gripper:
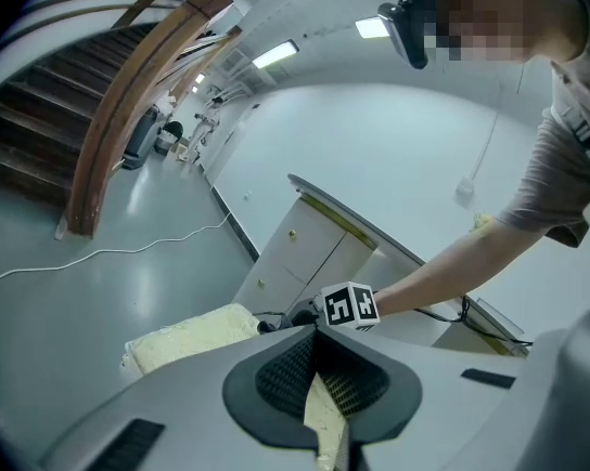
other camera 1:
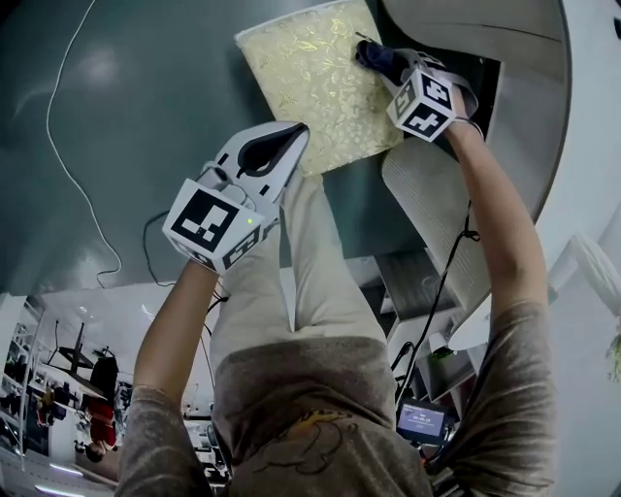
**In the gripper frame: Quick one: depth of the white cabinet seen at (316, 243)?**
53 cm

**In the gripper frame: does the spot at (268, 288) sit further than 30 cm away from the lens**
yes

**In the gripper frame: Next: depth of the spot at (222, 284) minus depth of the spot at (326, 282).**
45 cm

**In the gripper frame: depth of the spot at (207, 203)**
207 cm

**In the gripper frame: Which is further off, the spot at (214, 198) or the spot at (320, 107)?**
the spot at (214, 198)

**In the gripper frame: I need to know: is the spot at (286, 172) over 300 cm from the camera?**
no

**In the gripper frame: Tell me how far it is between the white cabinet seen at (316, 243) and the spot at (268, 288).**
26 cm

